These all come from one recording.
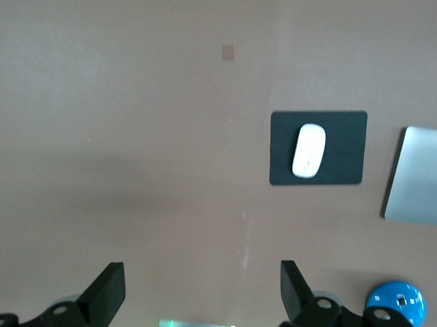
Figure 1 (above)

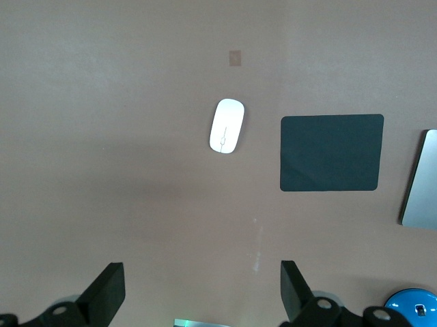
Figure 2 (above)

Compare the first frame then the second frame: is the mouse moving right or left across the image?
Left

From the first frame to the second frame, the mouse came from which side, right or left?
Right

